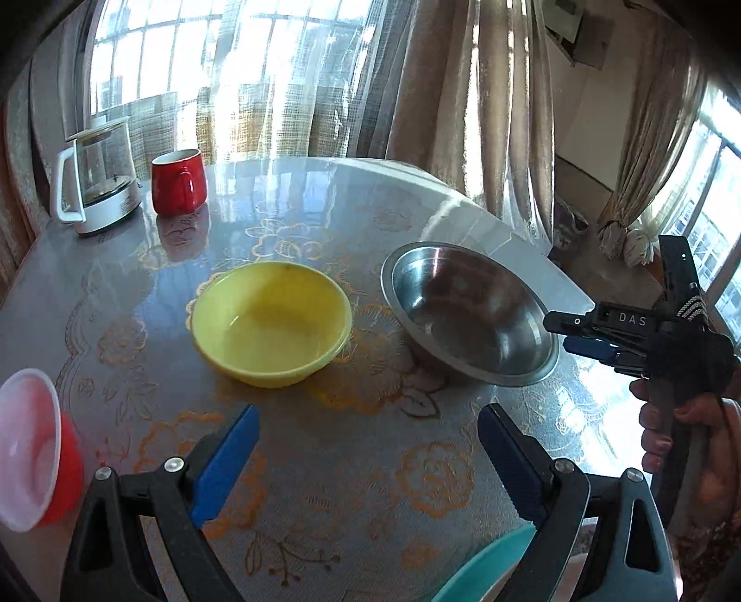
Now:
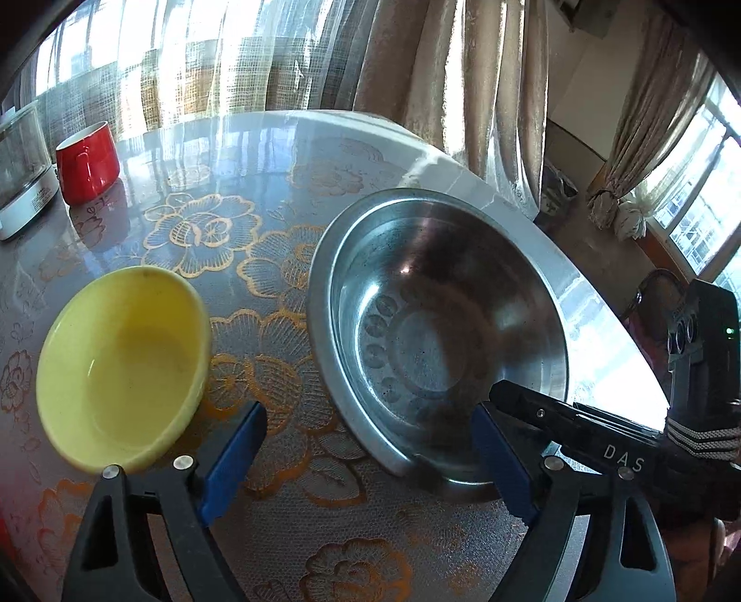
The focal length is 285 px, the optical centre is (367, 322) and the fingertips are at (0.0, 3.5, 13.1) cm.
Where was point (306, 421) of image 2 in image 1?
[398, 366]
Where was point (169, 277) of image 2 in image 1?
[308, 269]
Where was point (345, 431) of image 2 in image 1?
[423, 373]
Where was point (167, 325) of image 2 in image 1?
[299, 303]
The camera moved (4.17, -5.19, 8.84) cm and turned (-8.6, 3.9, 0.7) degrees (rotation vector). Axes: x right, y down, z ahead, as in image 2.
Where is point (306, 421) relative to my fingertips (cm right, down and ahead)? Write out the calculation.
Same point in image 1: (398, 366)
Lens distortion: small
Without the rotation = (398, 366) rotated by (8.6, -3.9, -0.7) degrees = (378, 322)
Parallax in y = 322 - 421 = -99 px
Pixels from centre = 322 - 322 = 0 px
Depth = (focal length × move down - pixels from centre × move ahead) / parallax = (285 × (-5.19) - 0 × 8.84) / (-99) = (-1479.15 - 0) / (-99) = -1479.15 / (-99) = 14.9 cm
Right of the camera ≈ -3.4 cm
Down from the camera ≈ 5.5 cm
From the fingertips = (right, down, depth) - fingertips = (-3.4, 5.5, 14.9) - (0.0, 3.5, 13.1) = (-3.4, 2.0, 1.8) cm
If I closed now, would that point be between the fingertips? no
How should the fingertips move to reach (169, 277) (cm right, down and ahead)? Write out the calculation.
Same point in image 1: (308, 269)
Lens distortion: too large to triangulate
Depth ≈ 12.6 cm
Right of the camera ≈ -10.8 cm
Down from the camera ≈ -2.4 cm
From the fingertips = (right, down, depth) - fingertips = (-10.8, -2.4, 12.6) - (0.0, 3.5, 13.1) = (-10.8, -5.9, -0.5) cm
If I closed now, would that point be between the fingertips? no
